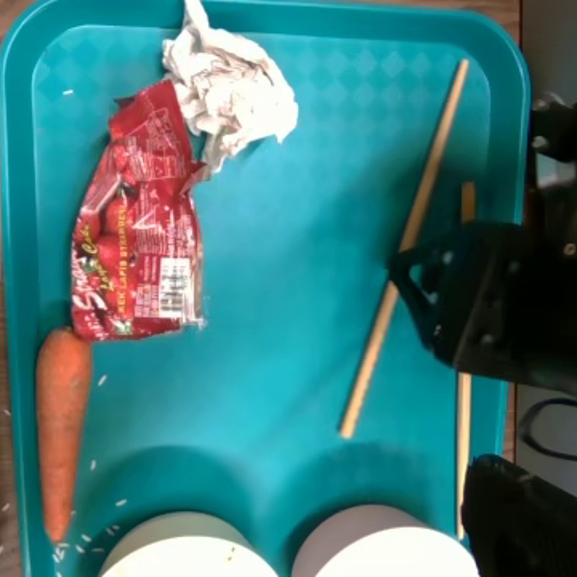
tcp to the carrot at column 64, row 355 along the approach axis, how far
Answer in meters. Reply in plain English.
The approach-axis offset between the TCP and the carrot at column 64, row 355 is 0.163 m.
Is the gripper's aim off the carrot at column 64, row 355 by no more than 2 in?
nope
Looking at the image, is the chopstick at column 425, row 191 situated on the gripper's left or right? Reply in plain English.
Horizontally, the chopstick at column 425, row 191 is offset from the gripper to the right.
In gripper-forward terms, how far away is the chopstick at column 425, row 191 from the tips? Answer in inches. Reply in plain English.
To be level with the chopstick at column 425, row 191, the gripper must still advance 9.6 in.
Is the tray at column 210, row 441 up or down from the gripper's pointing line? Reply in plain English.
In the tool frame, the vertical direction toward the tray at column 210, row 441 is down.
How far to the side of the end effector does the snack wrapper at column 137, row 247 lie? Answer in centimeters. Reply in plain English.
Lining my fingers up with the snack wrapper at column 137, row 247 takes a sideways move of 4.3 cm to the left.
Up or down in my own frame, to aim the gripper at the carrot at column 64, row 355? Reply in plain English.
To aim directly at the carrot at column 64, row 355, the end effector must shift, in its own frame, down.
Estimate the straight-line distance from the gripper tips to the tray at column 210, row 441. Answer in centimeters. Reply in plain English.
The gap between the jaw tips and the tray at column 210, row 441 is about 23.7 cm.
